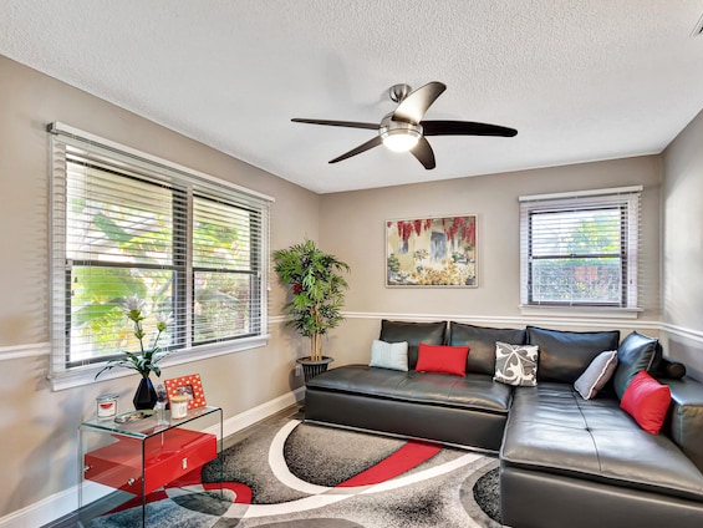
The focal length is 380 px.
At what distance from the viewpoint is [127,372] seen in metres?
2.69

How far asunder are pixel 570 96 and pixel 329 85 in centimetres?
156

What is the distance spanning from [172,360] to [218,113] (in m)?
1.87

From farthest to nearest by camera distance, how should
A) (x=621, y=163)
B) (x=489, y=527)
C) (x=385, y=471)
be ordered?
(x=621, y=163) → (x=385, y=471) → (x=489, y=527)

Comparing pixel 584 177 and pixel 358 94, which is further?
pixel 584 177

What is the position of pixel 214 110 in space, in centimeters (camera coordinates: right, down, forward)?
(-95, -107, 273)

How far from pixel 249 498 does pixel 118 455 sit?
81 centimetres

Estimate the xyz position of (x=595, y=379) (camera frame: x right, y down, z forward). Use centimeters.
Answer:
(189, 89, 289)

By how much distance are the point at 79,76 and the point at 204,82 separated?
2.35ft

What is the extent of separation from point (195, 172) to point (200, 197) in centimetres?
22

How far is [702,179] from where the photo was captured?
257 centimetres

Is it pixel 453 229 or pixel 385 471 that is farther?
pixel 453 229

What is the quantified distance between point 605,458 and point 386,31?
2.41m

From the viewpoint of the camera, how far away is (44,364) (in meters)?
2.27

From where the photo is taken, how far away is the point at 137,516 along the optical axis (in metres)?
2.32

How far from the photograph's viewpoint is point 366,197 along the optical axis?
4797 millimetres

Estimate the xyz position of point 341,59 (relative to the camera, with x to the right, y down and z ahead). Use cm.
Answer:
(-5, -110, 207)

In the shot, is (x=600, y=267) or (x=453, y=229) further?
(x=453, y=229)

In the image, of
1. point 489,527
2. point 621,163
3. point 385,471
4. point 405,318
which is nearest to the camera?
point 489,527

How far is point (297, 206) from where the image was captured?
4603 millimetres

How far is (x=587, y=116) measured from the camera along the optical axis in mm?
2704

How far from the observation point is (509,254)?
402 centimetres

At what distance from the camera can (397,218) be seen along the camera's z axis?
15.1 feet
